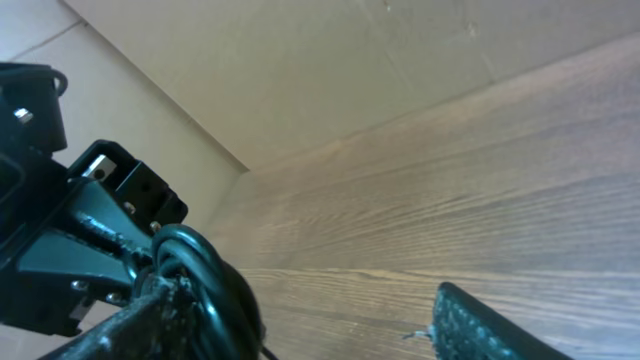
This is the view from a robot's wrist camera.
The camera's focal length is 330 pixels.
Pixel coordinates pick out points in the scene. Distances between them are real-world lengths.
How far off is the spot at pixel x=570, y=18 from the spot at pixel x=554, y=211?

313 millimeters

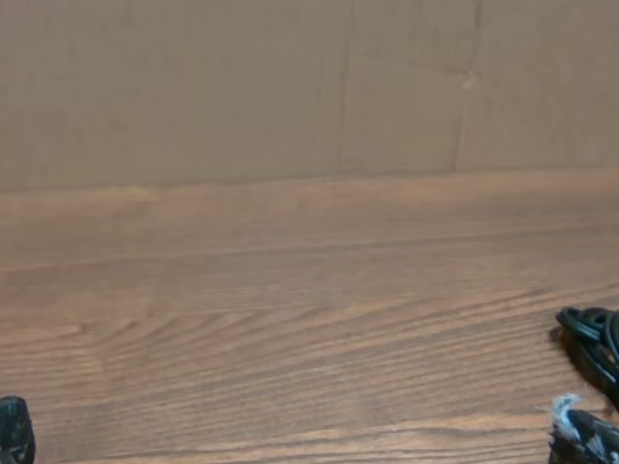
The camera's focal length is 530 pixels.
How far off is the spot at pixel x=410, y=7 from the spot at pixel x=610, y=93?

283 millimeters

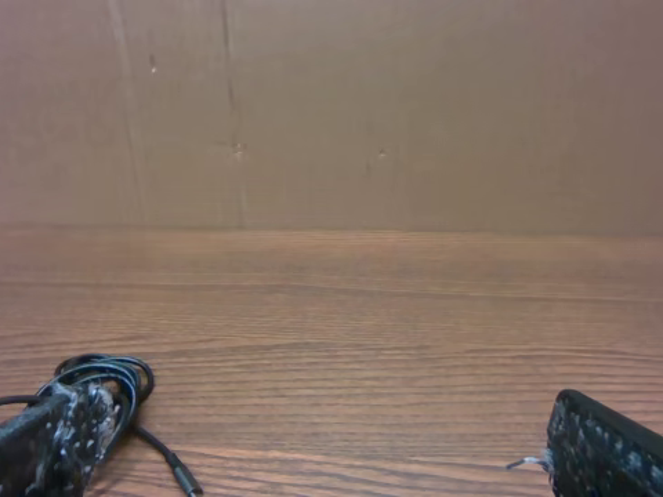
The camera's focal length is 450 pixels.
How far off is the spot at pixel x=318, y=356 from the spot at pixel x=43, y=126?

514 millimeters

